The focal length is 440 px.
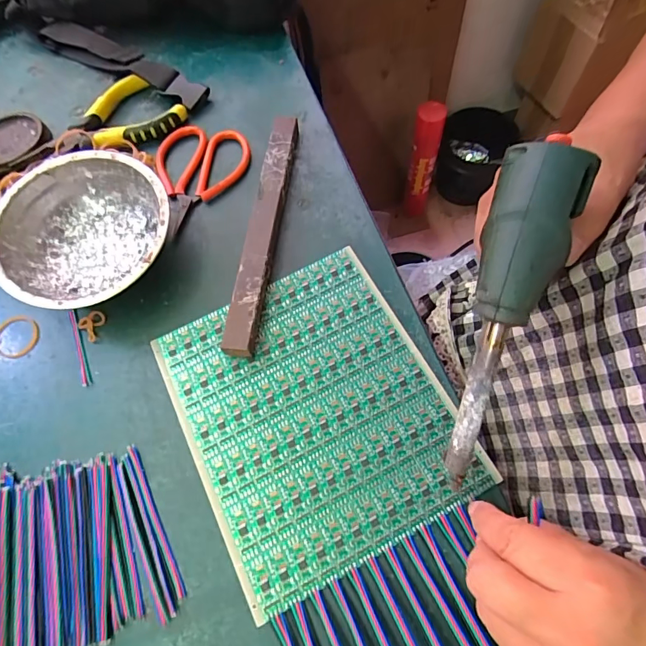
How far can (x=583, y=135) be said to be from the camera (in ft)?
0.875

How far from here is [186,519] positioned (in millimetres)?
271

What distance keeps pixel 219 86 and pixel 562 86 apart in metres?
0.808

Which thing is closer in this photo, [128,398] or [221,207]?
[128,398]

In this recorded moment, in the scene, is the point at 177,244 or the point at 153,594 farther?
the point at 177,244

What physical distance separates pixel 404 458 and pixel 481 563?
75 millimetres

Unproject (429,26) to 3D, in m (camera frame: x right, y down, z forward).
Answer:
(0.215, -0.596, 0.882)

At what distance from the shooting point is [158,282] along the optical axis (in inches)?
13.50

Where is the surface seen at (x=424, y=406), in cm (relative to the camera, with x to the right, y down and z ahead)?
(6.7, 5.5, 28.8)

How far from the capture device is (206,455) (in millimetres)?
285

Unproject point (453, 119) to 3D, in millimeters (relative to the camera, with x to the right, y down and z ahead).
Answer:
(336, -524, 1131)

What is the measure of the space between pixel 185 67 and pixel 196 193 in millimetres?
162

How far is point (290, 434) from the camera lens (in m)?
0.287

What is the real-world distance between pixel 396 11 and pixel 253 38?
518 millimetres

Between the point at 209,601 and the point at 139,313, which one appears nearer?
the point at 209,601

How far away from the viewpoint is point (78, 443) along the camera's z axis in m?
0.293

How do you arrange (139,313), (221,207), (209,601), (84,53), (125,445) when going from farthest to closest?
(84,53) → (221,207) → (139,313) → (125,445) → (209,601)

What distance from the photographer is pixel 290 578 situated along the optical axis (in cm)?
25.2

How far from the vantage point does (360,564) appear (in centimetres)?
25.2

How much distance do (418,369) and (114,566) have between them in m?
0.224

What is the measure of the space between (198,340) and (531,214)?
229mm

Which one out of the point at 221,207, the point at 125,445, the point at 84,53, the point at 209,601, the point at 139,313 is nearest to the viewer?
the point at 209,601

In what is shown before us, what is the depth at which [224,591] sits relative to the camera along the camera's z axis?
0.832 feet
